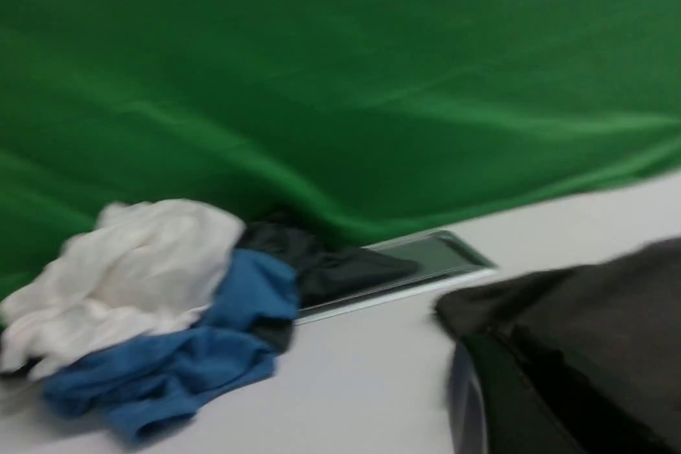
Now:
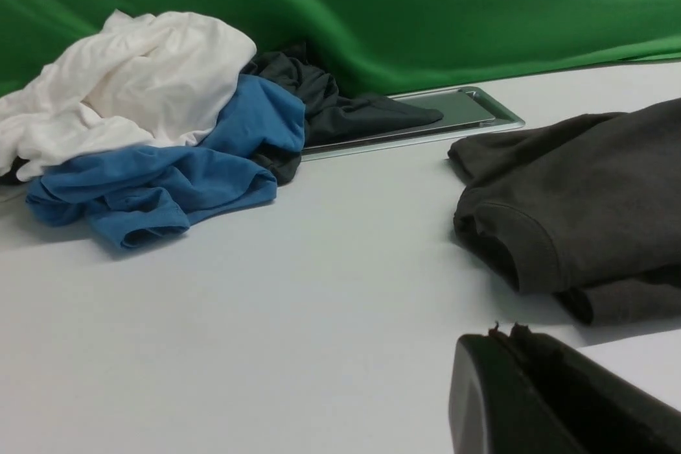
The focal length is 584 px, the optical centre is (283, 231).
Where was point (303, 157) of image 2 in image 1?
[297, 321]
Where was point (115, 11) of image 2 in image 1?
[109, 204]
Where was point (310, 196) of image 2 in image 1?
[308, 364]
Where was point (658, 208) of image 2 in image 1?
[627, 369]
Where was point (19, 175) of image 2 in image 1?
[33, 374]
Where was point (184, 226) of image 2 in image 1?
[192, 411]
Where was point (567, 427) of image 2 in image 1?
on the gripper
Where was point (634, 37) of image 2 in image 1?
[583, 171]
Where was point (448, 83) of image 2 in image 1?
[420, 229]
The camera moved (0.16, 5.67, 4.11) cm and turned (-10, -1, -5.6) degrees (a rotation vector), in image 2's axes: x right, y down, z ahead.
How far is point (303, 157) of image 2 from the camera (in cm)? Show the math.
In image 1: (297, 321)
Lens distortion: small
Corrected for the turn = (297, 321) rotated by (10, 1, 5.6) degrees = (303, 220)
Parallax in y = 220 - 157 = 63 px
Pixels from centre = 220 - 231 = -11 px
Depth = (focal length × move down - pixels from centre × move ahead) / parallax = (584 × 5.67 - (-11) × 4.11) / 63 = (3311.28 - (-45.21)) / 63 = 3356.49 / 63 = 53.3 cm
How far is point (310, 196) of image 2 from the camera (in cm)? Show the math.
In image 1: (308, 364)
Lens distortion: small
Corrected for the turn = (308, 364) rotated by (10, 1, 5.6) degrees = (310, 262)
Parallax in y = 262 - 196 = 66 px
Pixels from centre = 262 - 231 = 31 px
Depth = (focal length × move down - pixels from centre × move ahead) / parallax = (584 × 5.67 - 31 × 4.11) / 66 = (3311.28 - 127.41) / 66 = 3183.87 / 66 = 48.2 cm
